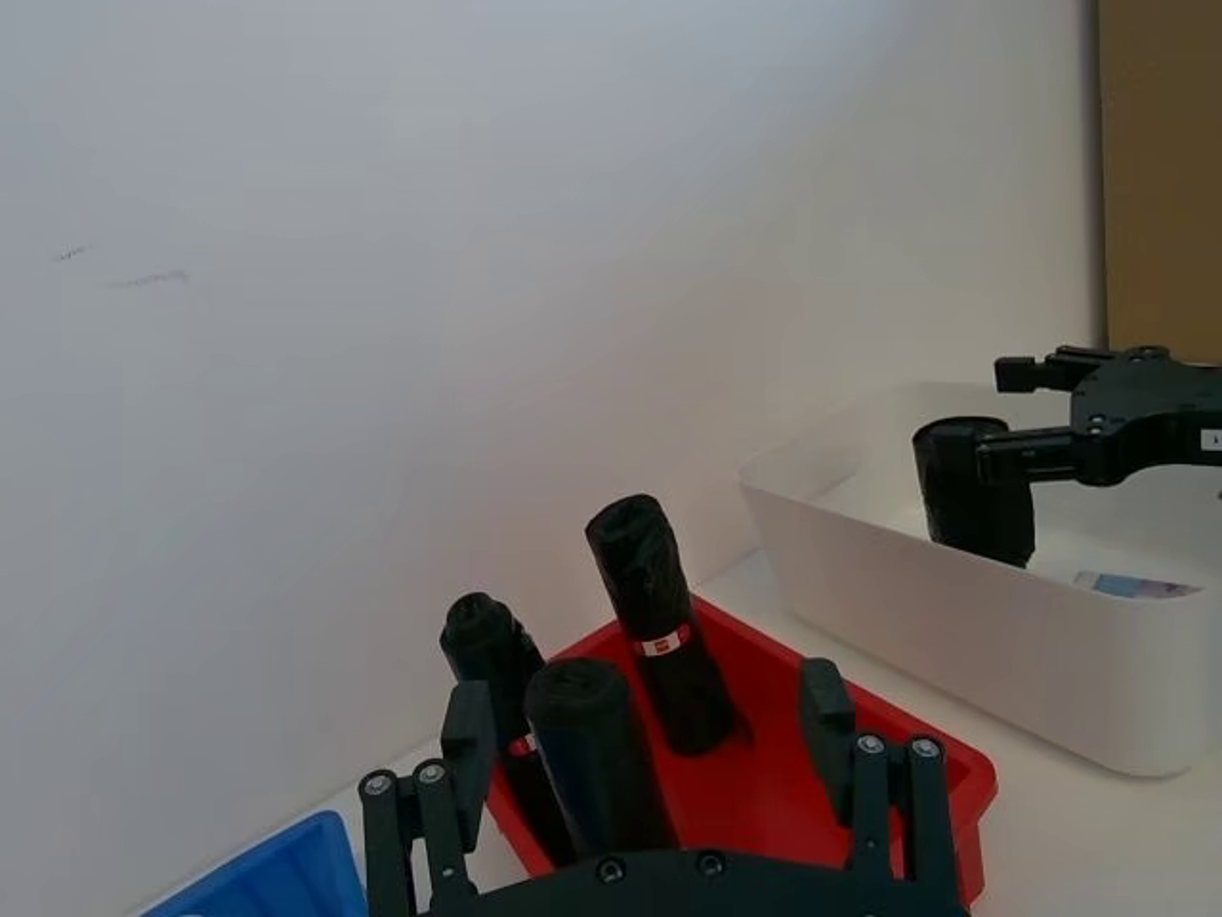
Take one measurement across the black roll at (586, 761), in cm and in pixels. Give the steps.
Actual size: about 3.9 cm
Opposite edges: (546, 773), (645, 744)
Size in pixels = sqrt((645 - 546)^2 + (773 - 744)^2) = 103 px
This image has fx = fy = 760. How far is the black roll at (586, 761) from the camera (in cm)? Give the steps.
Depth = focal length * actual size / size in pixels = 760 * 3.9 / 103 = 28.8 cm
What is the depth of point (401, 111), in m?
0.457
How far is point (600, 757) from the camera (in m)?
0.274
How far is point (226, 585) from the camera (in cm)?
45.3
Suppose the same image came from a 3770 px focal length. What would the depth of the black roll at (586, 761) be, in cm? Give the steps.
Depth = focal length * actual size / size in pixels = 3770 * 3.9 / 103 = 142.7 cm
